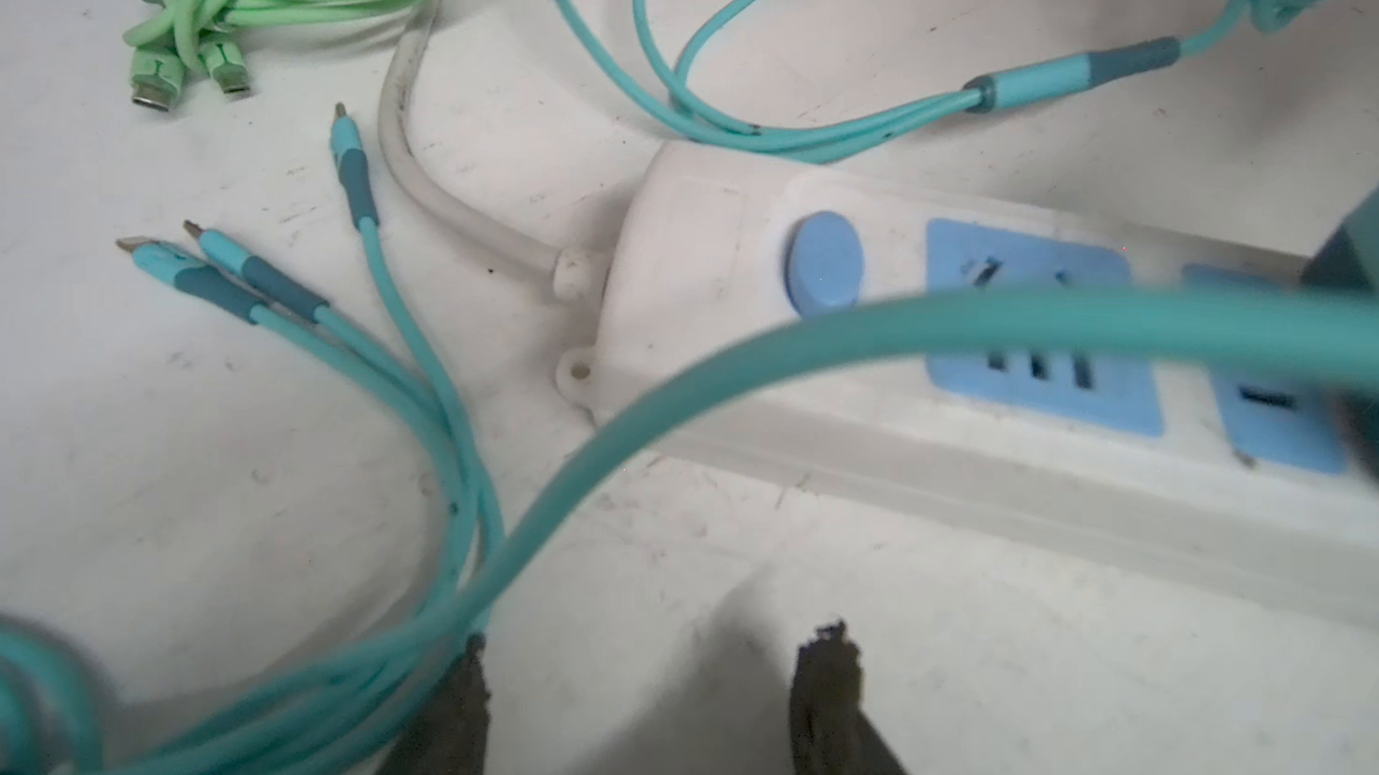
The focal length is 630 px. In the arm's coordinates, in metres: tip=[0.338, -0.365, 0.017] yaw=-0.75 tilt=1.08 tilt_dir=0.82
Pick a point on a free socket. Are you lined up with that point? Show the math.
Free socket: pixel (1097, 396)
Spot straight below the gripper: (626, 692)
Offset right in the image: about 0.070 m
Offset up in the image: about 0.032 m
Image right, in the arm's axes = (cos(yaw), sin(yaw)) = (cos(-0.75), sin(-0.75)) = (0.732, -0.682)
Image up, in the arm's axes = (-sin(yaw), cos(yaw)) = (0.682, 0.732)
Move = offset right * image right + offset up * image up = 0.070 * (0.732, -0.682) + 0.032 * (0.682, 0.732) = (0.073, -0.024) m
Goal = tip + move = (0.338, -0.365) + (0.073, -0.024) = (0.411, -0.389) m
Distance to move = sqrt(0.073^2 + (-0.024)^2) = 0.077 m
Lined up (within 0.02 m)? 0.077 >= 0.02, so no
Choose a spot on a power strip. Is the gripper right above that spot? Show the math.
Power strip: pixel (709, 241)
Spot straight below the gripper: (626, 692)
Offset right in the image: about 0.014 m
Offset up in the image: about 0.060 m
Image right, in the arm's axes = (cos(yaw), sin(yaw)) = (cos(-0.75), sin(-0.75)) = (0.732, -0.682)
Image up, in the arm's axes = (-sin(yaw), cos(yaw)) = (0.682, 0.732)
Move = offset right * image right + offset up * image up = 0.014 * (0.732, -0.682) + 0.060 * (0.682, 0.732) = (0.051, 0.034) m
Goal = tip + move = (0.338, -0.365) + (0.051, 0.034) = (0.389, -0.331) m
Distance to move = sqrt(0.051^2 + 0.034^2) = 0.061 m
Lined up (within 0.02 m)? 0.061 >= 0.02, so no
